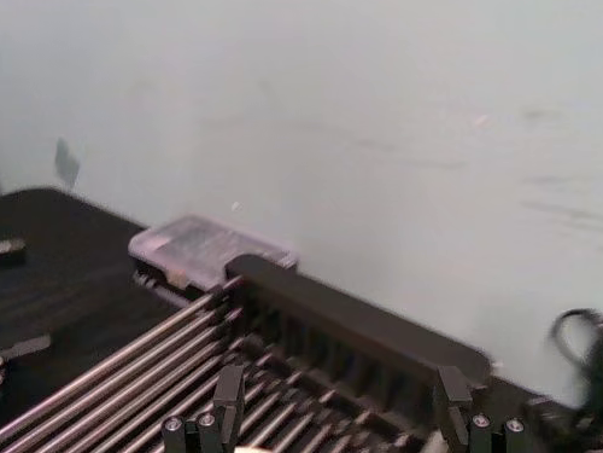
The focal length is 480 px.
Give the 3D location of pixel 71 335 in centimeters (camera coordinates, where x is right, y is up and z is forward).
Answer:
(-21.3, -10.1, 44.5)

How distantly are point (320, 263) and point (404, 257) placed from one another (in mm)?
97

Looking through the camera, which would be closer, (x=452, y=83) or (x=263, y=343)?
(x=452, y=83)

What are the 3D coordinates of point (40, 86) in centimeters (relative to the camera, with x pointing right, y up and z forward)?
(-36.7, 19.7, 68.7)

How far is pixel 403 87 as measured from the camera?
0.344m

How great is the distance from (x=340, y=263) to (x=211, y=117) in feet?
0.646

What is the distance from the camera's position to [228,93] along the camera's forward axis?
460mm

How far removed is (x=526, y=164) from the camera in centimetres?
30.8

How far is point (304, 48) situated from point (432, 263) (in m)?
0.203

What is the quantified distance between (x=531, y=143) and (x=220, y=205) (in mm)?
334

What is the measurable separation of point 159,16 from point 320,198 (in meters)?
0.246

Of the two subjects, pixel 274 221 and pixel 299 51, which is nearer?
pixel 299 51

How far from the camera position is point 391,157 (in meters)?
0.372

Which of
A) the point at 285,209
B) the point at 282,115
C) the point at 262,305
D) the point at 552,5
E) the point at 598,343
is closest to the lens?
the point at 552,5

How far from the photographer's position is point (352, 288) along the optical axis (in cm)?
45.3

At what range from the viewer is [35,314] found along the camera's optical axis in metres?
0.474

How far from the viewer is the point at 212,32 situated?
44.4cm

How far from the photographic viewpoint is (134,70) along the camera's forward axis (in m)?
0.540

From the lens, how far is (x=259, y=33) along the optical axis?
0.409 metres

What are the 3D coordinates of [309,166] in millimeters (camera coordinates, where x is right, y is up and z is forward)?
(7, 54, 430)

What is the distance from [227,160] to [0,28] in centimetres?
45.6

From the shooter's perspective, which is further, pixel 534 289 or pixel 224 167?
pixel 224 167

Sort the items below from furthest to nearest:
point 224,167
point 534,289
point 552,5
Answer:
point 224,167
point 534,289
point 552,5
